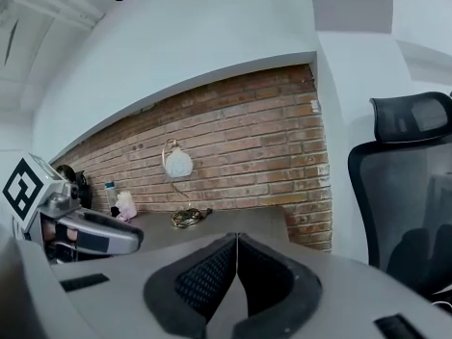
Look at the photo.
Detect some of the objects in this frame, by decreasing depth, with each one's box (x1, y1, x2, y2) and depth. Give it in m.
1. clear plastic bottle: [105, 181, 118, 209], 0.832 m
2. pink plush toy: [116, 191, 137, 222], 0.717 m

